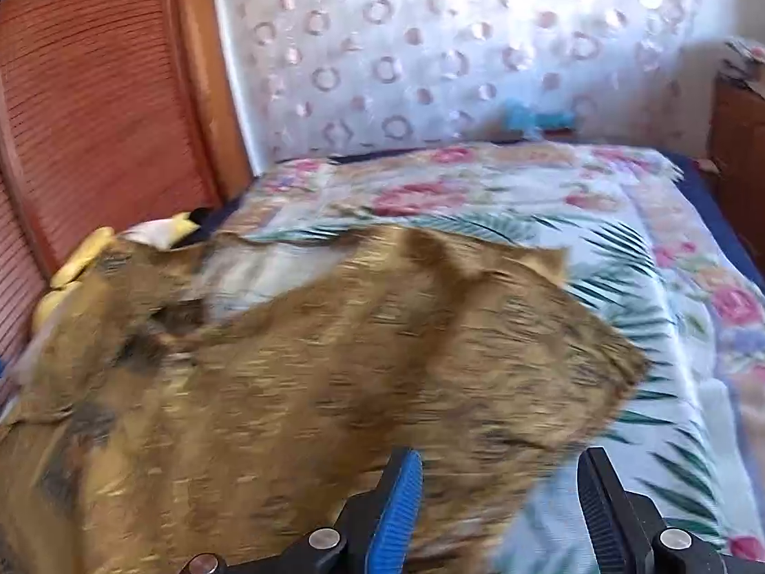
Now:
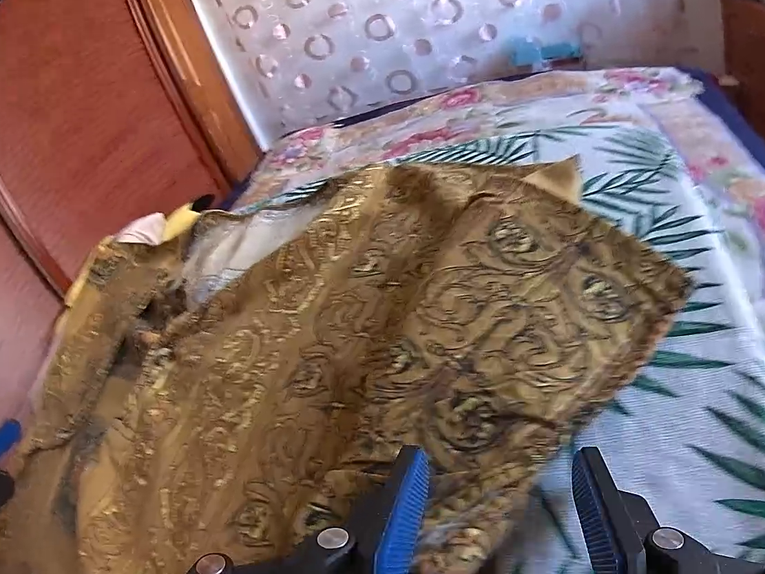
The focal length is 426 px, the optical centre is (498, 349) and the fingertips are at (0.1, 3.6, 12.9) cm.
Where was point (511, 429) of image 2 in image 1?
[516, 451]
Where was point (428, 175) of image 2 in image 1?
[442, 243]
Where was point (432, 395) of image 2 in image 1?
[457, 422]
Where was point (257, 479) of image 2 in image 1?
[283, 479]
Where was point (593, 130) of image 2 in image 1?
[581, 221]
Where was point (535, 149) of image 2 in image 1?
[534, 234]
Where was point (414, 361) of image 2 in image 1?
[441, 395]
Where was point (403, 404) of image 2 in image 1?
[431, 426]
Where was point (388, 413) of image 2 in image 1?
[417, 431]
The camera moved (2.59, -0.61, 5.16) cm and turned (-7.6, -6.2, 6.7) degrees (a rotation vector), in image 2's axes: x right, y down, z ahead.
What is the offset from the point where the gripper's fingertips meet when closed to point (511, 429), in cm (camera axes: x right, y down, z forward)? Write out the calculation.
In image 1: (516, 451)
Lens distortion: small
Corrected for the turn = (516, 451) rotated by (7.6, 6.2, -6.7) degrees = (570, 388)
Parallax in x = 570 − 511 = 59 px
Pixels from centre = 570 − 498 = 72 px
Depth = (focal length × move right − pixels from centre × move ahead) / parallax = (426 × 2.59 − 72 × 5.16) / 59 = (1103.34 − 371.52) / 59 = 731.82 / 59 = 12.4 cm
Right of the camera = (x − centre x) × depth / focal length = (511 − 498) × 12.4 / 426 = 0.4 cm
Down from the camera = (y − centre y) × depth / focal length = (429 − 349) × 12.4 / 426 = 2.3 cm
From the fingertips = (right, down, depth) − fingertips = (0.4, 2.3, 12.4) − (0.1, 3.6, 12.9) = (0.3, -1.3, -0.5) cm
If I closed now, would that point be between the fingertips? maybe
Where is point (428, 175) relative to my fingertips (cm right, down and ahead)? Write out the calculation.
In image 1: (442, 243)
Lens distortion: too large to triangulate
Depth by eye ≈ 25.9 cm
Right of the camera ≈ -4.6 cm
Down from the camera ≈ -11.4 cm
From the fingertips = (right, down, depth) − fingertips = (-4.6, -11.4, 25.9) − (0.1, 3.6, 12.9) = (-4.7, -15.0, 13.0) cm
If I closed now, would that point be between the fingertips? no
